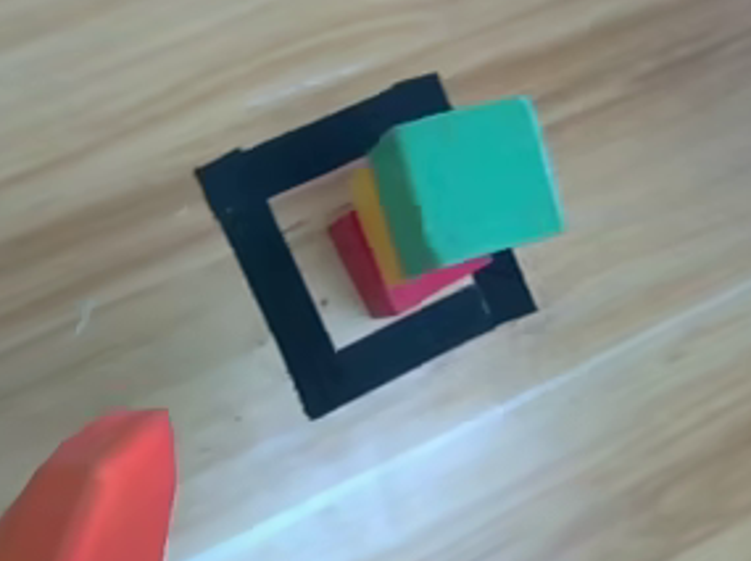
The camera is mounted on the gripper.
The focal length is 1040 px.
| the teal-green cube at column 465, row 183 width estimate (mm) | 51 |
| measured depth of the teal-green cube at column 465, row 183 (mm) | 303 |
